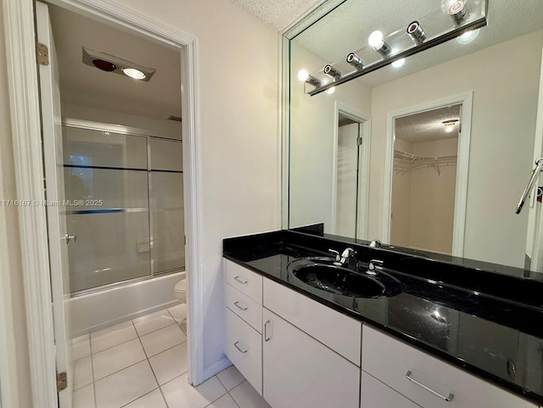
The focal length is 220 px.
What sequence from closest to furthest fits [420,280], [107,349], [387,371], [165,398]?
[387,371] → [420,280] → [165,398] → [107,349]

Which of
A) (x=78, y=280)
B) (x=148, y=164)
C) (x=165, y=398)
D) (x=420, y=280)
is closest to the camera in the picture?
(x=420, y=280)

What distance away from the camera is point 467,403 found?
0.57 meters

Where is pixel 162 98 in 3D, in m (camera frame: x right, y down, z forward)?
(-1.13, -1.09, 2.25)

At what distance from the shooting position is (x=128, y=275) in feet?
8.62

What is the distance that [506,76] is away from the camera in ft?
3.96

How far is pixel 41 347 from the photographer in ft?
3.31

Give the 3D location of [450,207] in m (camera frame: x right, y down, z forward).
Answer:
(1.29, 0.02, 1.60)

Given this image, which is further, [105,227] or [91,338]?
[105,227]

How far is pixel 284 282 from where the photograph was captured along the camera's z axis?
1.06 metres

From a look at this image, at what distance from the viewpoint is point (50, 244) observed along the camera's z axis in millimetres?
1037

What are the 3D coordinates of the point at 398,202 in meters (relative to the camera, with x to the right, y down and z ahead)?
(1.12, -0.02, 1.95)

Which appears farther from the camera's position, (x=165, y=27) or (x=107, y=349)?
(x=107, y=349)

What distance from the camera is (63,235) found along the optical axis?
1.25 meters

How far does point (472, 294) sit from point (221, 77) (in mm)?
1749

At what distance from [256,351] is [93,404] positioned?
1.04m

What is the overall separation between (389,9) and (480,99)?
0.79 meters

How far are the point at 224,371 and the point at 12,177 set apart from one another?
5.37 ft

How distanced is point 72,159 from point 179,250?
159cm

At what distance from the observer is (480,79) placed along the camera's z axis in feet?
4.32

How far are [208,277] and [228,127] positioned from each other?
1.01 m

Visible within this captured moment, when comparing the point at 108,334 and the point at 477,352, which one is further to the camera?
the point at 108,334

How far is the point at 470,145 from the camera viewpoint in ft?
4.62
